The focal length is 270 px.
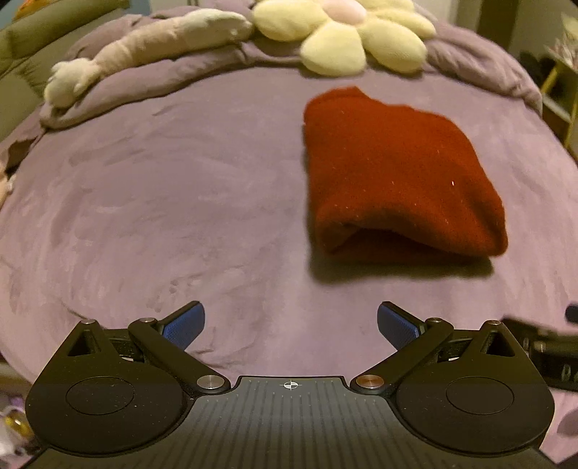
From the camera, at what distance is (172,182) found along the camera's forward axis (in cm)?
38.3

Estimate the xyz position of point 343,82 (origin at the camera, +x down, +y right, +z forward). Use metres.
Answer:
(-0.363, 0.126, 0.545)

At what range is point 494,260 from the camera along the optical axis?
0.268 meters

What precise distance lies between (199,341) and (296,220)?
17.8 cm

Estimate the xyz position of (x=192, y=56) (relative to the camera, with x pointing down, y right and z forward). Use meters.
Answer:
(-0.483, -0.258, 0.566)

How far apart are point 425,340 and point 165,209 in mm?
358

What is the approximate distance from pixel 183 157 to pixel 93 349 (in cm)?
40.1

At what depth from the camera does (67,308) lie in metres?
0.261

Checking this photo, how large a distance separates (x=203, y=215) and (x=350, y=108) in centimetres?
23.9

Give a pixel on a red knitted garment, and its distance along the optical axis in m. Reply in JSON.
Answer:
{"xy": [397, 173], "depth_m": 0.239}

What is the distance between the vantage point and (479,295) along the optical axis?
0.247 m

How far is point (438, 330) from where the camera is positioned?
0.084 m

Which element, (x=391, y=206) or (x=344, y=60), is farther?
(x=344, y=60)

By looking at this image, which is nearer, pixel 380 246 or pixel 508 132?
pixel 380 246

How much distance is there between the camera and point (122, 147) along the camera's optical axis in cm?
45.6

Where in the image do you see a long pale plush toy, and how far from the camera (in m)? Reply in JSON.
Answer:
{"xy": [144, 50], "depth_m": 0.534}

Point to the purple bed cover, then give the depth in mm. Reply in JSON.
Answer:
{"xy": [162, 198], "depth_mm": 363}

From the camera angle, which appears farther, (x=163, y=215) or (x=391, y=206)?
(x=163, y=215)

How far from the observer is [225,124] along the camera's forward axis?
0.464m

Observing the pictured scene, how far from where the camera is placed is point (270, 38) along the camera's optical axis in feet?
1.820
